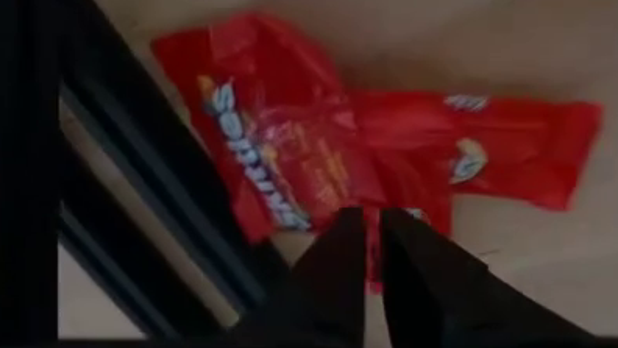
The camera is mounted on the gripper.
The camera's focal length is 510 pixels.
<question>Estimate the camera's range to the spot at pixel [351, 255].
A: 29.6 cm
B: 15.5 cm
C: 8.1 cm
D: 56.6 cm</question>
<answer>C</answer>
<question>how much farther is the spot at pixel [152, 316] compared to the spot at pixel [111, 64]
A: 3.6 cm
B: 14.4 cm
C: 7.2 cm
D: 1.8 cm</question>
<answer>A</answer>
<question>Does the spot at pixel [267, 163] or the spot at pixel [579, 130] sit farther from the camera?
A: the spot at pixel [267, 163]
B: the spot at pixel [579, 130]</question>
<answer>A</answer>
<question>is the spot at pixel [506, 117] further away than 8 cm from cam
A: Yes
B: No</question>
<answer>A</answer>
